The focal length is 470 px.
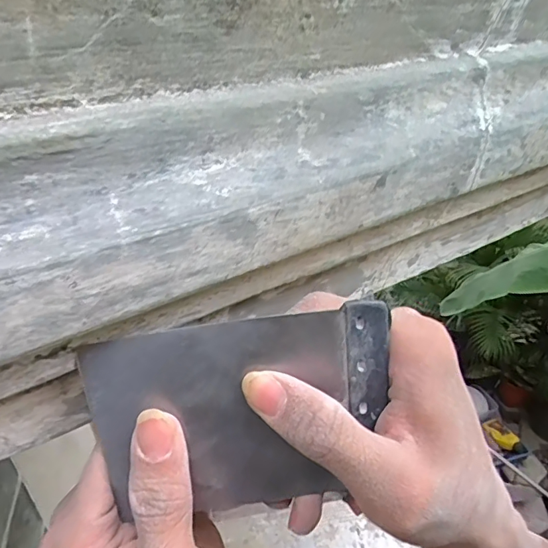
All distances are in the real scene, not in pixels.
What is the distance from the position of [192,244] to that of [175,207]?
13 millimetres

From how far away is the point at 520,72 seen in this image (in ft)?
0.741

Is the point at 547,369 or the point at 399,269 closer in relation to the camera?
the point at 399,269

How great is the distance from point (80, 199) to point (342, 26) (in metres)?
0.112

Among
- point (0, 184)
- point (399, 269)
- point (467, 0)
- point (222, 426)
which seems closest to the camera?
point (0, 184)

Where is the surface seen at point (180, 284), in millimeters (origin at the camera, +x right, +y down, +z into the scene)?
(-31, 4, 155)

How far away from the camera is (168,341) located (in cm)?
15.8

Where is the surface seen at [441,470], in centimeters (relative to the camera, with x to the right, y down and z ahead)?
(5.5, 6.5, 15.4)

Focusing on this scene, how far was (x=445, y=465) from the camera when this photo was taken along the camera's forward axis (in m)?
0.156

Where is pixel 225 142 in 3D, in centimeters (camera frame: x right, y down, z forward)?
(-1.6, -4.3, 15.2)

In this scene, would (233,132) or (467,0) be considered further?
(467,0)

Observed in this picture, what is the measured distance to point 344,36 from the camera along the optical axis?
6.75 inches

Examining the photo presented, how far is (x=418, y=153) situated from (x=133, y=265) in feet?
0.412

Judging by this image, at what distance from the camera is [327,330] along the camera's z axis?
6.43 inches

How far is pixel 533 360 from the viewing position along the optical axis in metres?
2.554

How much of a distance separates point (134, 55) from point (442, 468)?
16.1 centimetres

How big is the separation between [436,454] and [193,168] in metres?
0.124

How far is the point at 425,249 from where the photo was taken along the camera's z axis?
0.264 meters

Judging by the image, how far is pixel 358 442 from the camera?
14.9cm

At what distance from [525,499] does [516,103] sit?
2.326 metres

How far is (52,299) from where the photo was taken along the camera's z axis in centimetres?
13.1

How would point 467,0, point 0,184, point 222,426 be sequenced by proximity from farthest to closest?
1. point 467,0
2. point 222,426
3. point 0,184

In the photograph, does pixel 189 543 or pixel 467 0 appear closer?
pixel 189 543
